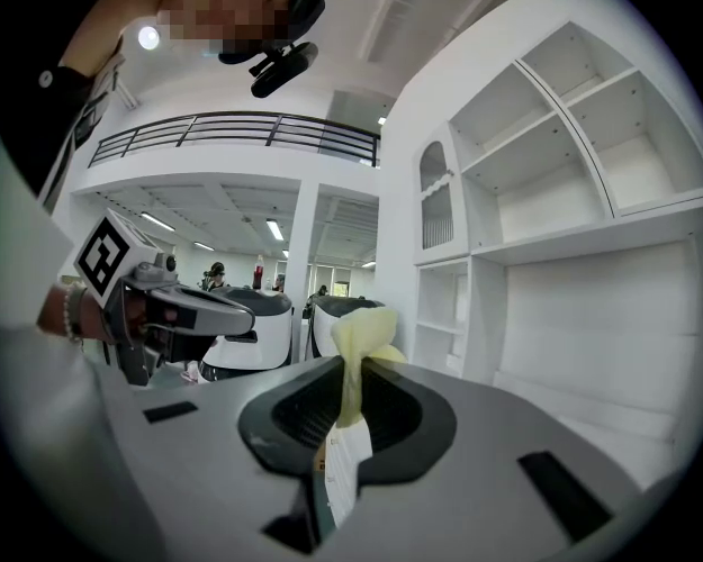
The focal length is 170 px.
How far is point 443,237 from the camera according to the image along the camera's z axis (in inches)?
22.74

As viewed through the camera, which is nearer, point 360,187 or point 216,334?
point 216,334

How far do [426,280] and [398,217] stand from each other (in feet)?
3.073

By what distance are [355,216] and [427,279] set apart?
253.9 centimetres

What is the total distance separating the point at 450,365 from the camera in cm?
72.6

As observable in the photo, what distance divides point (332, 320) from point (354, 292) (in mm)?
4085

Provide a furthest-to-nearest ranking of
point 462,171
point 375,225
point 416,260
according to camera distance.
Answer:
point 375,225
point 416,260
point 462,171

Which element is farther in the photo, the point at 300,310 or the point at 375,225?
the point at 375,225

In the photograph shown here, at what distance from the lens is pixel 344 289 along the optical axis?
5.147 meters

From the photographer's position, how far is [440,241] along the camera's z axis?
0.594 metres

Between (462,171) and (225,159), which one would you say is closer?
(462,171)

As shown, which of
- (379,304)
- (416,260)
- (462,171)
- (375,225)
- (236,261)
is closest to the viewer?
(462,171)

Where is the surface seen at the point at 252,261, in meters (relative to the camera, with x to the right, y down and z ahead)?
(-3.031, -0.594, 4.772)

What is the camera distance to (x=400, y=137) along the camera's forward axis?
1.464m

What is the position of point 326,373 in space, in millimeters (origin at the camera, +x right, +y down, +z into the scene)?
(-13, 50, 85)

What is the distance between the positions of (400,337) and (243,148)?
2673mm

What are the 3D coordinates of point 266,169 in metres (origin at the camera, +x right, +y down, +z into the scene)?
(-0.988, -1.282, 1.622)

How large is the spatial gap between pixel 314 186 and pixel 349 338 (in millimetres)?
2053

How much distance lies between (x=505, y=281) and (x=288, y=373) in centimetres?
77.9

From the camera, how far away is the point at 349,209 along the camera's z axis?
272.7 centimetres

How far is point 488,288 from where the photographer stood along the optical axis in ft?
1.608

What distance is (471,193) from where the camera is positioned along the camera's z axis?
497 mm

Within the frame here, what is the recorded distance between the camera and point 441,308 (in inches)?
29.72
